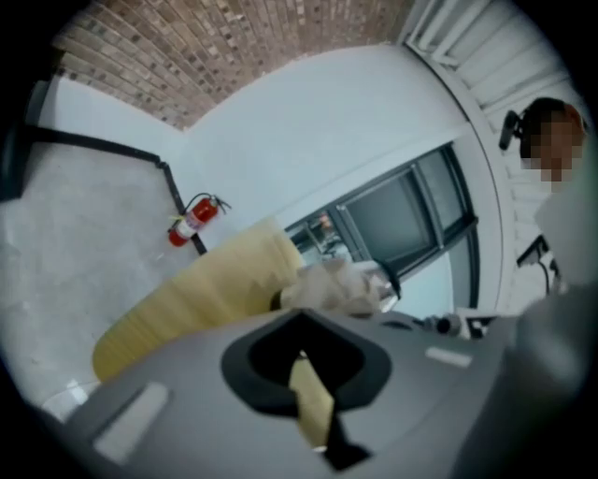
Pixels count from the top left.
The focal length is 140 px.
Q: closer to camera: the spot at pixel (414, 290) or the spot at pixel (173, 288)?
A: The spot at pixel (173, 288)
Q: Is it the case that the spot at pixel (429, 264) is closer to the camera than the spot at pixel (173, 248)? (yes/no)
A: No
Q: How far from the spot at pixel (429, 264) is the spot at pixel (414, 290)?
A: 35.3 cm
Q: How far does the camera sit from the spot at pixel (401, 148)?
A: 71.6 cm
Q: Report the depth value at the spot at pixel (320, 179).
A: 79.9 cm
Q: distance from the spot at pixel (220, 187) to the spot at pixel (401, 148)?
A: 124.7 cm
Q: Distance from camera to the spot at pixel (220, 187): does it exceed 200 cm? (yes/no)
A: No
